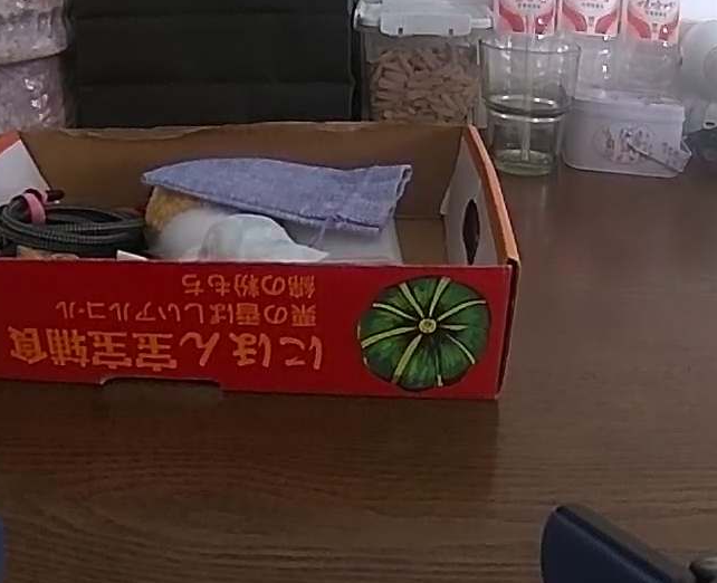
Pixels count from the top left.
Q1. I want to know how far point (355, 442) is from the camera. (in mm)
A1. 361 mm.

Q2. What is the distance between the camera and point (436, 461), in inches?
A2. 13.8 in or so.

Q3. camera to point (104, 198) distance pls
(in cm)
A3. Roughly 58.7 cm from the viewpoint.

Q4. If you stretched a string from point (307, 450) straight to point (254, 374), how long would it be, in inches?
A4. About 2.0 in, straight-line.

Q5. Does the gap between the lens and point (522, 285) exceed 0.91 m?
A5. Nope.

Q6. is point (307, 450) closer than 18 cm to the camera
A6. Nope.

